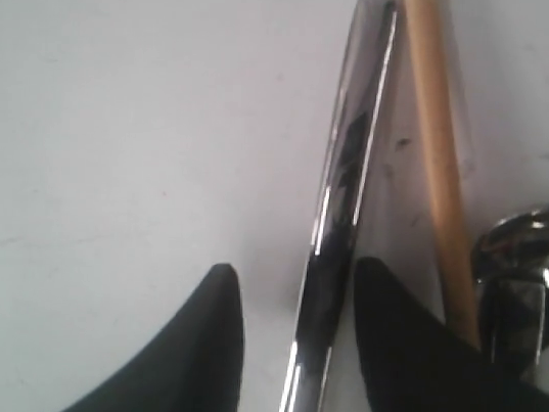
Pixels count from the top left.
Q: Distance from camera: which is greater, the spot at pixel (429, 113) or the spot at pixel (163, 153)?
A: The spot at pixel (163, 153).
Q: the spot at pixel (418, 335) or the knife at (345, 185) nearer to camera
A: The spot at pixel (418, 335).
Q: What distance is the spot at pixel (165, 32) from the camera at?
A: About 0.123 m.
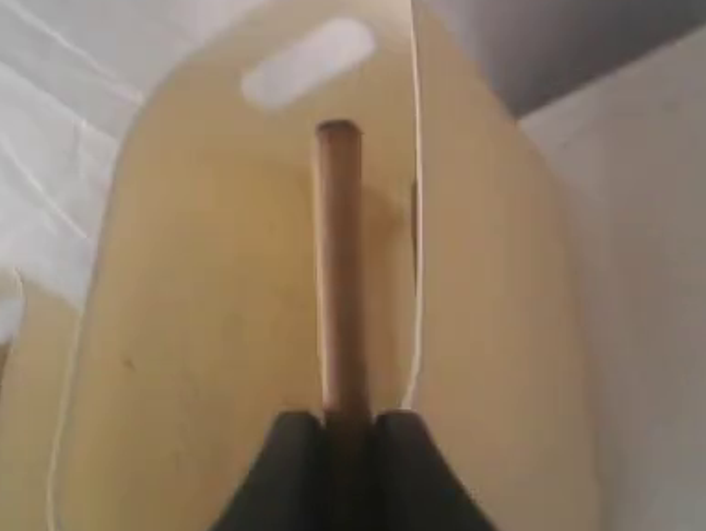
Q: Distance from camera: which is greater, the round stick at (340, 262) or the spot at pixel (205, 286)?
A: The spot at pixel (205, 286).
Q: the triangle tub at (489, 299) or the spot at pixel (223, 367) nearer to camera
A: The triangle tub at (489, 299).
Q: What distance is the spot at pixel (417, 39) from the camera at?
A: About 0.328 m.
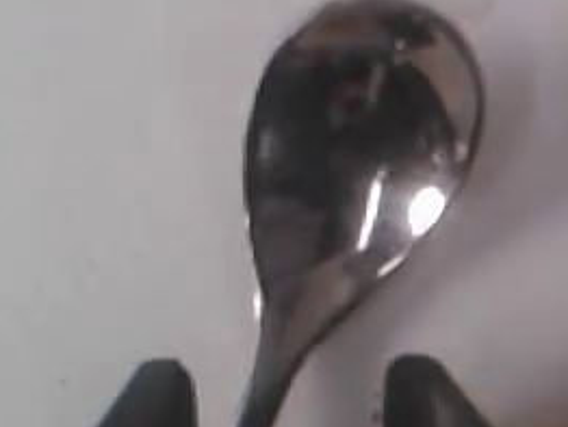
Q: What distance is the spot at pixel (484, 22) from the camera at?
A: About 0.154 m.
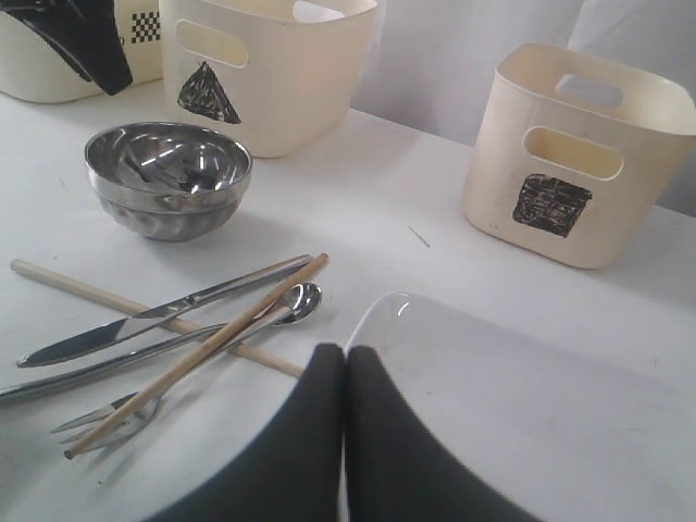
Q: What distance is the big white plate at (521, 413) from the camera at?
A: About 0.342 m.
